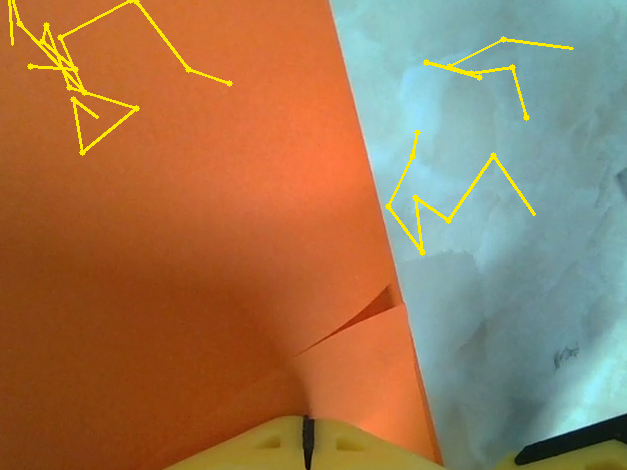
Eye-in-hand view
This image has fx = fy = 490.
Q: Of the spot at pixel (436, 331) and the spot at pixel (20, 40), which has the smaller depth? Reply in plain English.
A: Measured from the camera, the closer of the spot at pixel (436, 331) and the spot at pixel (20, 40) is the spot at pixel (20, 40).
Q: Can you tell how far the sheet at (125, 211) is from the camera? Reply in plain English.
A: The distance from the camera to the sheet at (125, 211) is 0.067 m.
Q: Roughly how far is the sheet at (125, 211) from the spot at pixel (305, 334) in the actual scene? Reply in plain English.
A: Measured point to point, the sheet at (125, 211) and the spot at pixel (305, 334) are 0.039 m apart.
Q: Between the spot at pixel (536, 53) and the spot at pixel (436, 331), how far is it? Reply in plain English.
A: Going straight from the spot at pixel (436, 331) to the spot at pixel (536, 53) covers 0.070 m.
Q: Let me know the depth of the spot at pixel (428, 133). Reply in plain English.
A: Along the camera's viewing axis, the spot at pixel (428, 133) is 0.102 m out.
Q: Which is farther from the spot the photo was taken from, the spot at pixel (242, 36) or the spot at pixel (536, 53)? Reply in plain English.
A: Depth comparison of the spot at pixel (242, 36) and the spot at pixel (536, 53): the farther is the spot at pixel (536, 53).
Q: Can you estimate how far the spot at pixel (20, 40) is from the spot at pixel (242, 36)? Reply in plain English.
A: The segment joining the spot at pixel (242, 36) and the spot at pixel (20, 40) has a length of 0.030 m.
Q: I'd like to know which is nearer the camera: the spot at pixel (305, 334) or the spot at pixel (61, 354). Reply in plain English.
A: In this photo, of the spot at pixel (305, 334) and the spot at pixel (61, 354), the one closer to the camera is the spot at pixel (61, 354).
